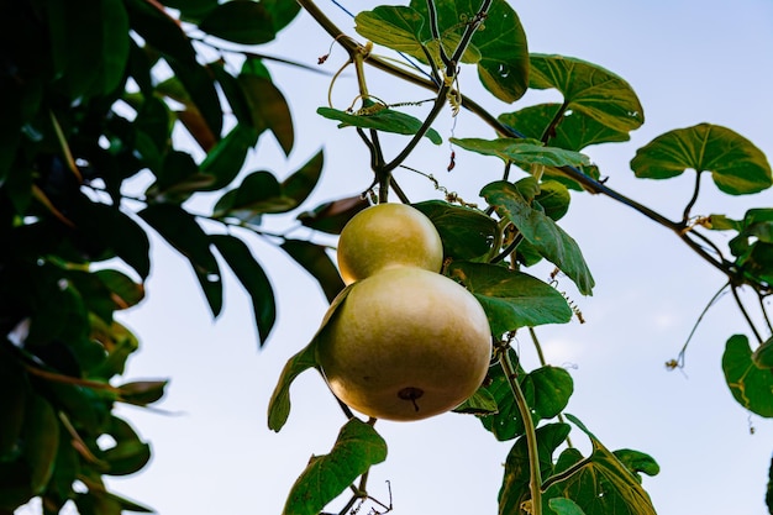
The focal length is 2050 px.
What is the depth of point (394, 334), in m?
1.50
